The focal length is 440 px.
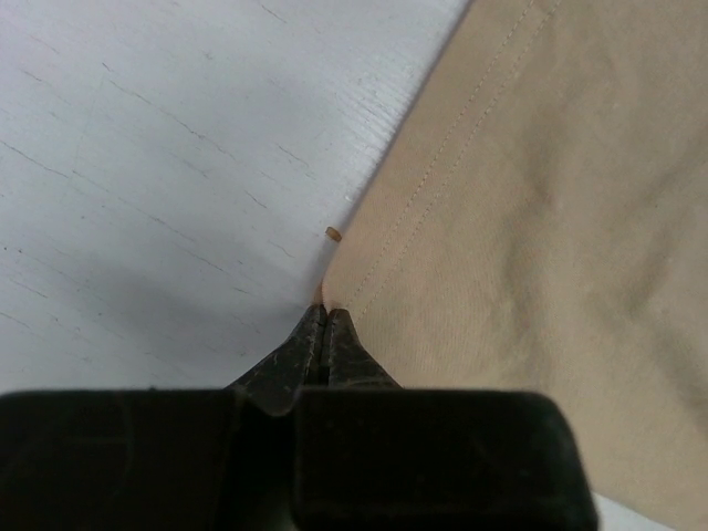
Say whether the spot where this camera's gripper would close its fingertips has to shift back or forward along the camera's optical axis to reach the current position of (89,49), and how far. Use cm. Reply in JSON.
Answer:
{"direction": "back", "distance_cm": 2.0}

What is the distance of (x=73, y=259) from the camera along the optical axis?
14.6 cm

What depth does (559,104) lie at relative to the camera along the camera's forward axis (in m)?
0.139

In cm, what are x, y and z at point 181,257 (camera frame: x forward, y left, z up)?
(14.8, 5.6, 0.4)

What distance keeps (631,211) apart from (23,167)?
204mm

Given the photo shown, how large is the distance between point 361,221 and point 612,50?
0.096m

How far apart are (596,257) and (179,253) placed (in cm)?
14.6

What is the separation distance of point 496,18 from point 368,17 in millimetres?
39

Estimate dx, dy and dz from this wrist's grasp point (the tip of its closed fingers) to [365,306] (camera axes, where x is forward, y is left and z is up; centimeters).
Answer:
(0.5, -1.2, 0.4)

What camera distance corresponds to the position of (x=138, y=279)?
149mm

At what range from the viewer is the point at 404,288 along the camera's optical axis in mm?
153

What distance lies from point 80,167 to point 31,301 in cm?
5.1

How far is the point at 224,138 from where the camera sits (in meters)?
0.138

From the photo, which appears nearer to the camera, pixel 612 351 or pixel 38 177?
pixel 38 177

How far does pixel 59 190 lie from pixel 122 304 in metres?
0.042

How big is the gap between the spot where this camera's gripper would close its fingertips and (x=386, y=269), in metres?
0.026

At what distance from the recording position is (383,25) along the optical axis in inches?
5.18

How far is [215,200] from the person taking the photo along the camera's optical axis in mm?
143

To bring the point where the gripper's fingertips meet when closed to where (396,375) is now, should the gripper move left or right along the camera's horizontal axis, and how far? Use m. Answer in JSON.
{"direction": "right", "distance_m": 0.024}

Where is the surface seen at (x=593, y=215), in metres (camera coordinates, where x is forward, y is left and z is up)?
(0.150, -0.086, 0.019)

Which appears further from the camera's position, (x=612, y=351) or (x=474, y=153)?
(x=612, y=351)

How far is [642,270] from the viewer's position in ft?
0.510

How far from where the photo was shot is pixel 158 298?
0.151m

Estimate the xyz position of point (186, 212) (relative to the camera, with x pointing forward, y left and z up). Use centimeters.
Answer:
(14.4, 5.3, 1.9)
